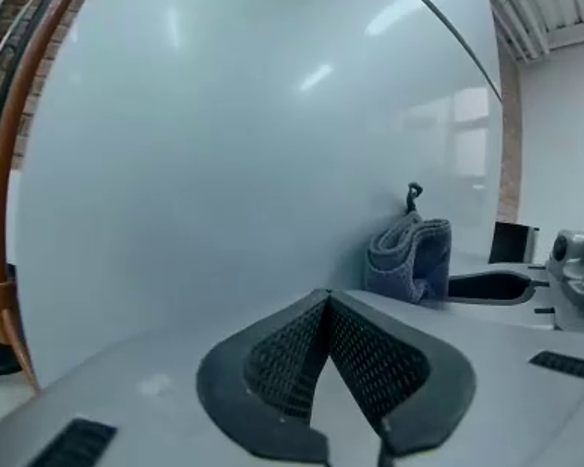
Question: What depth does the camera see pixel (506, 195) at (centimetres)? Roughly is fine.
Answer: 160 cm.

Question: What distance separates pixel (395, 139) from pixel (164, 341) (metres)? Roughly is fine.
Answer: 0.20 m.

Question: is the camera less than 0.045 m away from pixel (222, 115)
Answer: No.

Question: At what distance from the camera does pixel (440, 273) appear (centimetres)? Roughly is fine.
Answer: 15 cm.

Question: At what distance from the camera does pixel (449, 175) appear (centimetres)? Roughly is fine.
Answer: 20 cm.

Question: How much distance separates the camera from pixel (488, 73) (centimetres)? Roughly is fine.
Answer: 21 cm.

